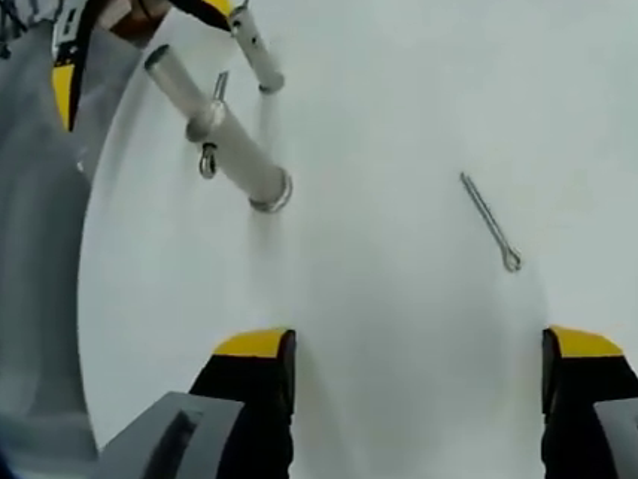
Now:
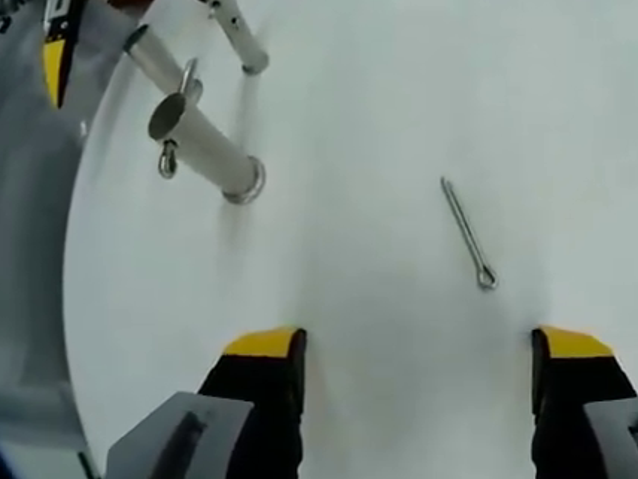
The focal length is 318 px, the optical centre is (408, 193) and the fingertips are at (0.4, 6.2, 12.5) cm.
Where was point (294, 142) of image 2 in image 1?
[317, 153]
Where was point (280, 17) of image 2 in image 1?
[289, 40]
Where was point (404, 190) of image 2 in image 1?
[426, 187]
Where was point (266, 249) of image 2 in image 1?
[297, 254]
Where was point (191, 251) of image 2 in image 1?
[220, 261]
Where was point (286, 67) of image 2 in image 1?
[301, 85]
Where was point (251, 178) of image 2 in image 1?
[279, 187]
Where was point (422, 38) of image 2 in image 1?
[425, 51]
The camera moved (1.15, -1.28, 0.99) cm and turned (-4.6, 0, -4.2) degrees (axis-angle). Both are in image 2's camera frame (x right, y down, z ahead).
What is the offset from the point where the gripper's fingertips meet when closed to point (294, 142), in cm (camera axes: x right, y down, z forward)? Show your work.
Same point in image 1: (317, 153)
Lens distortion: too large to triangulate
Estimated depth ≈ 15.2 cm
Right of the camera ≈ -5.8 cm
Down from the camera ≈ -2.6 cm
Offset = (right, down, depth) − fingertips = (-5.8, -2.6, 15.2) − (0.4, 6.2, 12.5) = (-6.2, -8.8, 2.7) cm
Between the fingers? no
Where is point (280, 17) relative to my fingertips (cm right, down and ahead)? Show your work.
Same point in image 1: (289, 40)
Lens distortion: too large to triangulate
Estimated depth ≈ 18.9 cm
Right of the camera ≈ -9.1 cm
Down from the camera ≈ -12.7 cm
Offset = (right, down, depth) − fingertips = (-9.1, -12.7, 18.9) − (0.4, 6.2, 12.5) = (-9.5, -18.9, 6.4) cm
Between the fingers? no
